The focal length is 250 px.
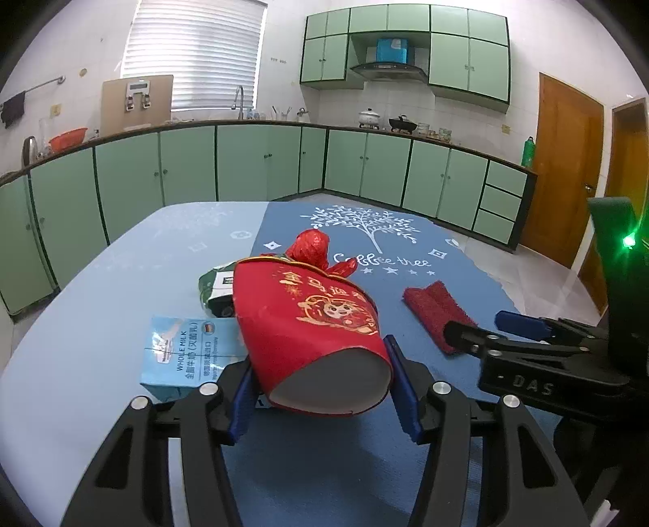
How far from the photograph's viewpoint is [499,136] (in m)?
1.742

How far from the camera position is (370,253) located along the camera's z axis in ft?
1.059

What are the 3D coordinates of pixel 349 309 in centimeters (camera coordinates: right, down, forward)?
(1.1, 1.5, 11.0)

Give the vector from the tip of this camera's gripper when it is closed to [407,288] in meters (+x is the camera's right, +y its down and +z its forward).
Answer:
(0.083, -0.023, 0.111)

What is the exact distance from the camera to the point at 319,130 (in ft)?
7.319

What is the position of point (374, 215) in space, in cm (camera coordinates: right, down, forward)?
(9.6, -11.9, 46.6)

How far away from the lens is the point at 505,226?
5.579ft

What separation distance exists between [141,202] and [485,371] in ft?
5.541

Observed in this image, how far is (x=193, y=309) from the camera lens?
20.5cm

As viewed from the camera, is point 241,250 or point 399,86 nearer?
point 241,250

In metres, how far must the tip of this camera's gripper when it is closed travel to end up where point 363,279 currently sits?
0.150

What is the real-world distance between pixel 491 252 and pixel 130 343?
2.201 meters

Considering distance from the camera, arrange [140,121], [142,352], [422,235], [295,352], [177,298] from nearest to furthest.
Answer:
[295,352] → [142,352] → [177,298] → [422,235] → [140,121]

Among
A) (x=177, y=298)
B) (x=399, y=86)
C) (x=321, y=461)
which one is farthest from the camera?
(x=399, y=86)

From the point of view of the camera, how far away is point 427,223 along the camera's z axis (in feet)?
1.484

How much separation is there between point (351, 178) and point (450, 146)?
1064 millimetres

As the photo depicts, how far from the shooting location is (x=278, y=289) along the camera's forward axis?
108mm

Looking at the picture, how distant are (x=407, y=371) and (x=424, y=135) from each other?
8.009 ft

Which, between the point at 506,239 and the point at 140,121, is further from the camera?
the point at 506,239

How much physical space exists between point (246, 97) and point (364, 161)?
1.367m

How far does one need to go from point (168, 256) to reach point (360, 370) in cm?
30.0

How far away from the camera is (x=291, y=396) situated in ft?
0.300

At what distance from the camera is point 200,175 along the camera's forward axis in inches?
57.07

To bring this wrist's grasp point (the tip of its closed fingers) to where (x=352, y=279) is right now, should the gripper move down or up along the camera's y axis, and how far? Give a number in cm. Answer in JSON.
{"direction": "up", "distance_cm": 3.2}

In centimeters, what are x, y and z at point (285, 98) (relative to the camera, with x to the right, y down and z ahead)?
(-44.2, -201.2, 226.0)

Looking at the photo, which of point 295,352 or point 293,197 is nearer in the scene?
point 295,352

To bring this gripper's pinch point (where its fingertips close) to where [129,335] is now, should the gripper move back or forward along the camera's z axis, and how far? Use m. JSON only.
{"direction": "forward", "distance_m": 0.034}
